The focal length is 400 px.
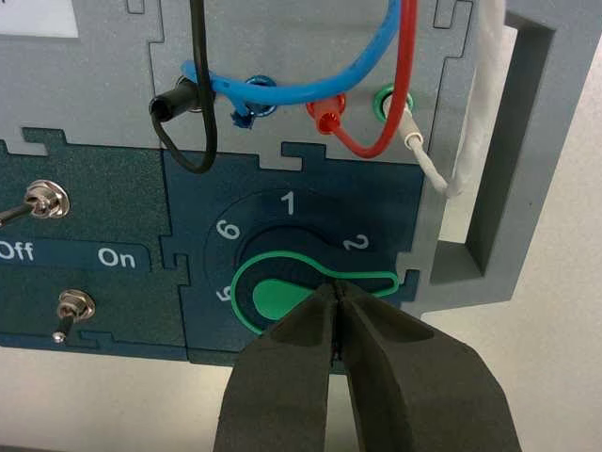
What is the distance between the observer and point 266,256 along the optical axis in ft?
0.479

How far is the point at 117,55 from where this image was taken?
139 mm

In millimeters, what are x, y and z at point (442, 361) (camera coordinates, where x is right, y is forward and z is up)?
(28, 79, -27)

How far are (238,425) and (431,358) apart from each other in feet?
0.130

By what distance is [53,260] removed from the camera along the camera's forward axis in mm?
180

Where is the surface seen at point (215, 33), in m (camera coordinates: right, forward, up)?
(-0.028, 0.133, 0.064)

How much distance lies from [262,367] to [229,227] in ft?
0.312

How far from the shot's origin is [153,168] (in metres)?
0.157

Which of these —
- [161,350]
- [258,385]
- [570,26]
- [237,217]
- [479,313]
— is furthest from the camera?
[479,313]

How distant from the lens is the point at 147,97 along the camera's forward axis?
0.145 metres

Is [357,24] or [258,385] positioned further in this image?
[357,24]

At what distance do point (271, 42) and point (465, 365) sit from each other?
0.369 ft

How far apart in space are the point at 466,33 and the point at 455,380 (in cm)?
10.8

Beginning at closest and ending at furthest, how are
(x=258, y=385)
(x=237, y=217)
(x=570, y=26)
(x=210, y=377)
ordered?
(x=258, y=385) → (x=570, y=26) → (x=237, y=217) → (x=210, y=377)

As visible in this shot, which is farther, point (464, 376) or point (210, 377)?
point (210, 377)

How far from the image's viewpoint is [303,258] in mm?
145

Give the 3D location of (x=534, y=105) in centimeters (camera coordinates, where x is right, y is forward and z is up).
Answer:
(8.0, 13.4, 4.1)

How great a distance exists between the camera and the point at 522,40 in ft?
0.458

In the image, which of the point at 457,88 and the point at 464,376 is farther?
the point at 457,88

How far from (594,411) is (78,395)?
0.434m

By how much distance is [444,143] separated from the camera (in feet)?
0.470

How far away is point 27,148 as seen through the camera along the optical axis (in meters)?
0.157

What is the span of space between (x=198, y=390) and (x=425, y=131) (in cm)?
29.3
